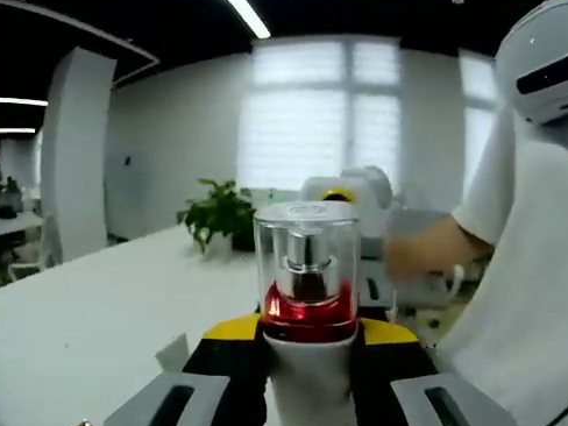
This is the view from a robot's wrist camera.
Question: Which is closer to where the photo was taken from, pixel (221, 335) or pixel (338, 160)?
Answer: Pixel (221, 335)

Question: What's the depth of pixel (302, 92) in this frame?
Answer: 2.41 meters

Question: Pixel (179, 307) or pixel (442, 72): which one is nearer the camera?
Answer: Pixel (179, 307)

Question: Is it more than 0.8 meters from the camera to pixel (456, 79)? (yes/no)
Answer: Yes

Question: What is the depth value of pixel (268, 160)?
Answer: 2.60 meters

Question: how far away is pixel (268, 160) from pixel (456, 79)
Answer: 2.32 meters

